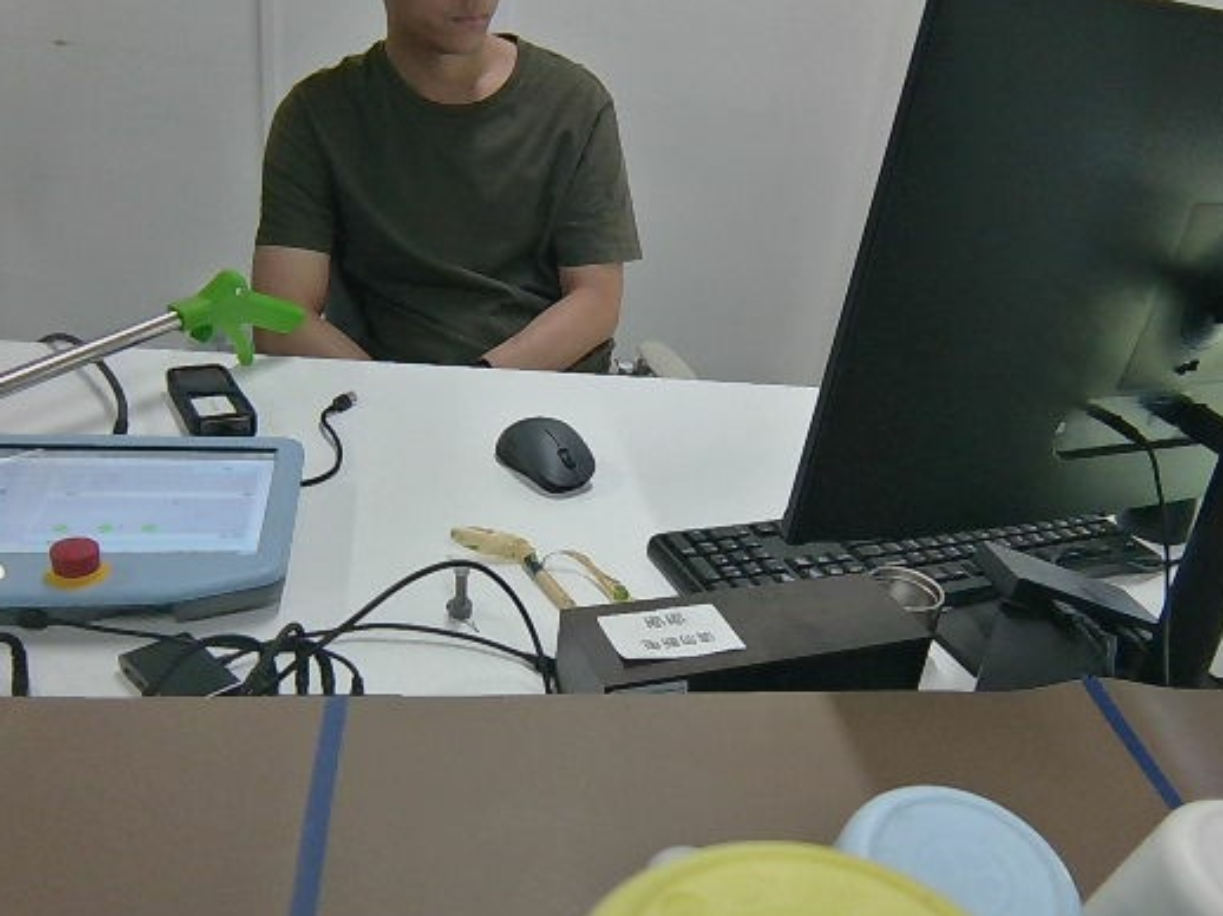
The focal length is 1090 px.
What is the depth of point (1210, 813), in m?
0.277
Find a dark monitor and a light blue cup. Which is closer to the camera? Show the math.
Dark monitor: at (1108, 156), depth ≈ 57.9 cm
Light blue cup: at (945, 836), depth ≈ 25.8 cm
Depths: 25.8 < 57.9
Closer: light blue cup
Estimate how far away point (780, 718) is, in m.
0.547
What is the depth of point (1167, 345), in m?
0.680
